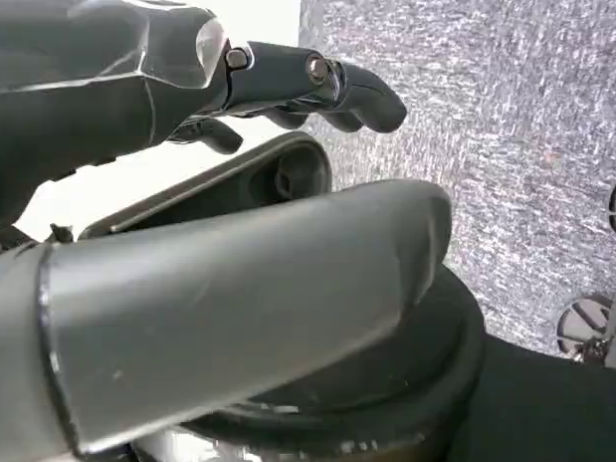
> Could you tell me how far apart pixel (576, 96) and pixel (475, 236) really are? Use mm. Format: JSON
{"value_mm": 246}
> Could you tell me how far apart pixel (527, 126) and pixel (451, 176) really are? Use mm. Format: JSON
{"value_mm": 149}
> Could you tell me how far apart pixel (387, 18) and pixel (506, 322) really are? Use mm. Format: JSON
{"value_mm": 558}
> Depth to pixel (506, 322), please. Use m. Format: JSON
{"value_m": 0.669}
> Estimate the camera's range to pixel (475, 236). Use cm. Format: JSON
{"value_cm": 69.4}
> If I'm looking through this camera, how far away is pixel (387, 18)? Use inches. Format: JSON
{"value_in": 30.4}
